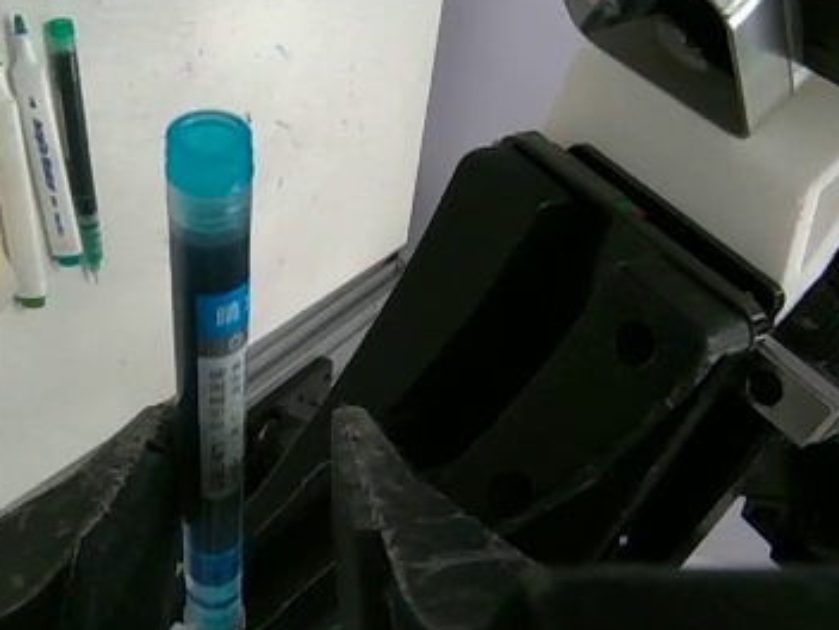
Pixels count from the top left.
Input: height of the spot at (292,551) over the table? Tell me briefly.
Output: Relative to the table, the height of the spot at (292,551) is 21.0 centimeters.
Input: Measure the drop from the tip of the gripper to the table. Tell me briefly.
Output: To bring its tips level with the table, the hand must descend 21.0 centimeters.
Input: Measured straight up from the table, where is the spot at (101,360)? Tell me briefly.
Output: Relative to the table, the height of the spot at (101,360) is 0.0 centimeters.
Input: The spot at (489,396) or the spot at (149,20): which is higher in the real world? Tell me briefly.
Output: Of the spot at (489,396) and the spot at (149,20), the spot at (489,396) is higher.
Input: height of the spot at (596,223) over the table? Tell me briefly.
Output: The spot at (596,223) is 24.5 centimeters above the table.
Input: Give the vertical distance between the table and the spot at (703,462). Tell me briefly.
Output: The spot at (703,462) is 27.4 centimeters above the table.
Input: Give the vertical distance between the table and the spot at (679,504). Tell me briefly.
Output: Measured up from the table, the spot at (679,504) is at 27.2 centimeters.
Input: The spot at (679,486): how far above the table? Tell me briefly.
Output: The spot at (679,486) is 27.1 centimeters above the table.
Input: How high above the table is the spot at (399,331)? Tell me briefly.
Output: The spot at (399,331) is 21.6 centimeters above the table.
